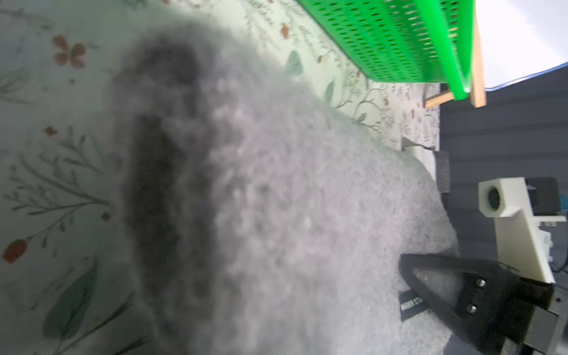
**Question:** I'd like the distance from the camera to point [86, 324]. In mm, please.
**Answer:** Approximately 115 mm.

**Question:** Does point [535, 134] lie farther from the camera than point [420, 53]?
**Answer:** Yes

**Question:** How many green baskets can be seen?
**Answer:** One

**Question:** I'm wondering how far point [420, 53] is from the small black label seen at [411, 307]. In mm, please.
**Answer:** Somewhere around 202 mm.

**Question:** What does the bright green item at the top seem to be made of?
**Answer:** Plastic

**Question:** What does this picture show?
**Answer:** A fuzzy grey piece of fabric lies over a surface with a leaf and flower pattern, with a green basket at the top and black and white robot parts at the right.

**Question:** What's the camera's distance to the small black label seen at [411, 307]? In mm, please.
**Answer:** The small black label seen at [411, 307] sits about 237 mm away.

